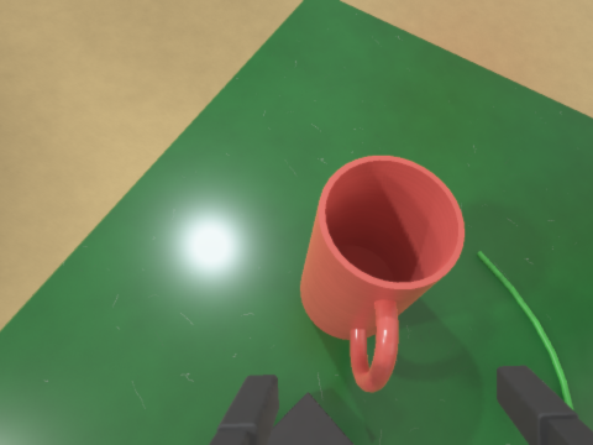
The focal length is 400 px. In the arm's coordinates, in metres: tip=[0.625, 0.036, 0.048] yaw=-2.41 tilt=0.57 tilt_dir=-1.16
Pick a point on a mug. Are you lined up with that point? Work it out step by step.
Mug: pixel (384, 242)
Going straight down, the gripper lands at: (329, 408)
Offset right in the image ≈ 0.036 m
Offset up in the image ≈ 0.101 m
Image right, in the arm's axes = (cos(yaw), sin(yaw)) = (cos(-2.41), sin(-2.41)) = (-0.744, -0.668)
Image up, in the arm's axes = (-sin(yaw), cos(yaw)) = (0.668, -0.744)
Move = offset right · image right + offset up · image up = 0.036 · (-0.744, -0.668) + 0.101 · (0.668, -0.744) = (0.041, -0.099) m
Target = tip + move = (0.625, 0.036) + (0.041, -0.099) = (0.666, -0.063) m
Length of the move = √(0.041² + (-0.099)²) = 0.107 m
Lined up (within 0.02 m)? 0.107 ≥ 0.02, so no
